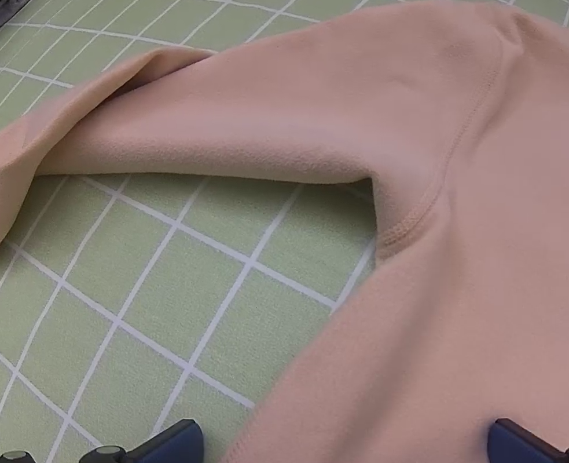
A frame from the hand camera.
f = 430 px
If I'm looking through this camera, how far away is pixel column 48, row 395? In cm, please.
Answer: Pixel column 48, row 395 sits about 16.0 centimeters away.
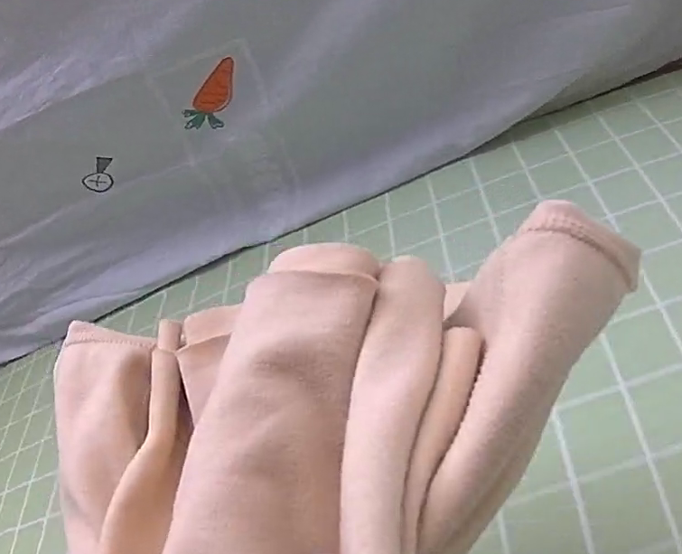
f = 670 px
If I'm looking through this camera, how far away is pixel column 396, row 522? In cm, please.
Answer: Pixel column 396, row 522 sits about 11.6 centimeters away.
